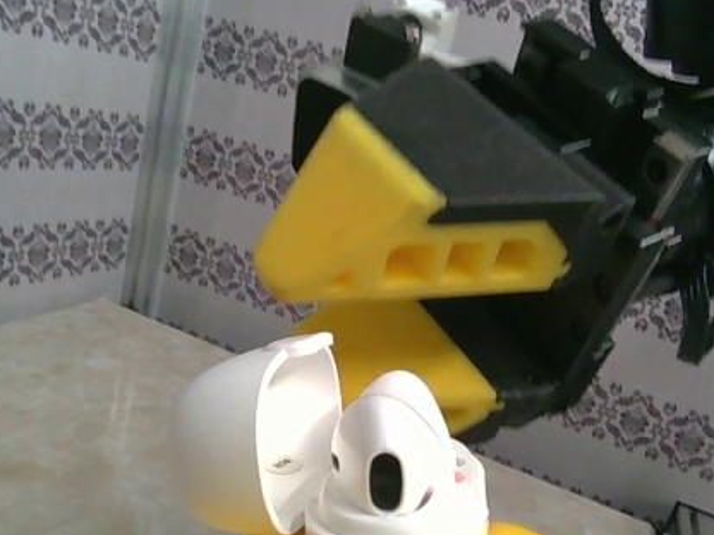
camera to the spot at pixel (433, 283) longer than camera to the spot at pixel (273, 412)? Reply YES or NO.
Answer:
YES
The spot at pixel (270, 271) further away than the spot at pixel (78, 14)? Reply YES or NO.
Answer:
NO
how far is it the spot at pixel (220, 216) to the spot at pixel (433, 283)
Answer:
30.8 inches
Given the spot at pixel (193, 522) and the spot at pixel (220, 216), return the one closer to the camera.
Answer:
the spot at pixel (193, 522)
Give me the depth of the spot at pixel (275, 93).
Answer:
33.1 inches
Distance of the spot at pixel (275, 93) relative to the spot at pixel (273, 412)?
Answer:
31.3 inches
